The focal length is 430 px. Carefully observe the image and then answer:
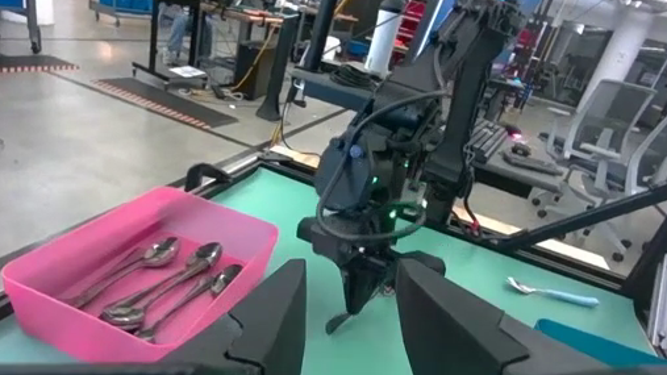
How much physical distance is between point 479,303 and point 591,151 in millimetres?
4175

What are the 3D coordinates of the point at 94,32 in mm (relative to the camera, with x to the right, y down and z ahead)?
(-3214, -2081, 5598)

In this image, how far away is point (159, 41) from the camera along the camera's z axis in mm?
5336

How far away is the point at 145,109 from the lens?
147.77 inches

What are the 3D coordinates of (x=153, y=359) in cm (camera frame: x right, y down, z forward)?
(-15.4, 14.7, 35.1)

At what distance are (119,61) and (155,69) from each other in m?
0.753

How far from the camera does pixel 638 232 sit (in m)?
3.491

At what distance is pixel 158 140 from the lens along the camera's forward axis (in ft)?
10.544

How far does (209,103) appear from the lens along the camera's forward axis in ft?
14.473

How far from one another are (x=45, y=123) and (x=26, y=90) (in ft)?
2.644

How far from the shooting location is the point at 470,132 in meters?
0.724

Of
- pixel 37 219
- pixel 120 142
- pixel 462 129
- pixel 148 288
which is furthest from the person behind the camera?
pixel 120 142

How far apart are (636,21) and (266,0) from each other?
394.7 cm

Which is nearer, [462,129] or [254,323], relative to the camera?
[254,323]

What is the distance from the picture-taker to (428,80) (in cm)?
48.1

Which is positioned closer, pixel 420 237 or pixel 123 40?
pixel 420 237

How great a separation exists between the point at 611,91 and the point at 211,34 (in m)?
4.048

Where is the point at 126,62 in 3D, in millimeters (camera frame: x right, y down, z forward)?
(-2497, -1507, 5058)

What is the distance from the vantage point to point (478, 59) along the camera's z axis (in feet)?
2.067

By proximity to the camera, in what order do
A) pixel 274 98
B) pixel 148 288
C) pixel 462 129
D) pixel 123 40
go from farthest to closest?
pixel 123 40 → pixel 274 98 → pixel 462 129 → pixel 148 288

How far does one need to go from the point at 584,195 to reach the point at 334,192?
12.457ft

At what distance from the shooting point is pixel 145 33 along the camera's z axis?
6070mm

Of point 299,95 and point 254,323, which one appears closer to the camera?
point 254,323
